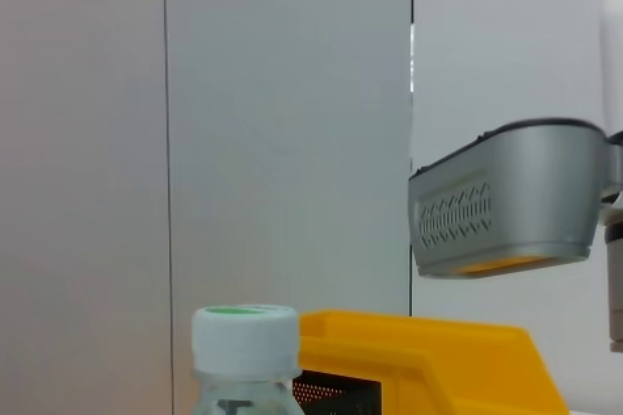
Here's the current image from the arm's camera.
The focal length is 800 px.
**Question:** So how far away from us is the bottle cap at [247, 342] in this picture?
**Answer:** Roughly 22.0 cm from the viewpoint.

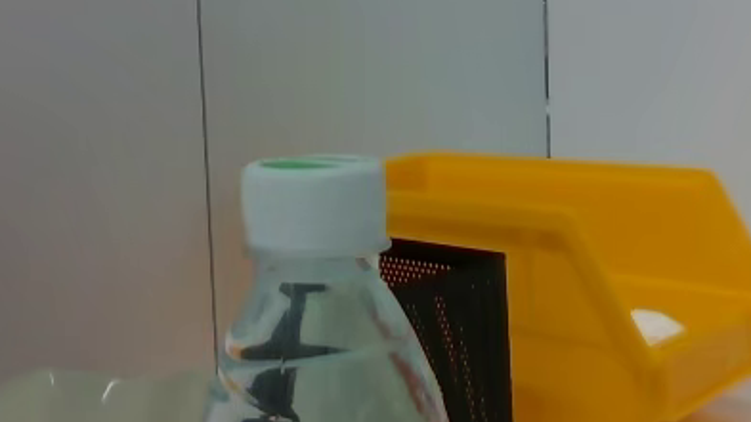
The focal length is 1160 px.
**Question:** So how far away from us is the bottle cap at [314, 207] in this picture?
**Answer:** Roughly 24.0 cm from the viewpoint.

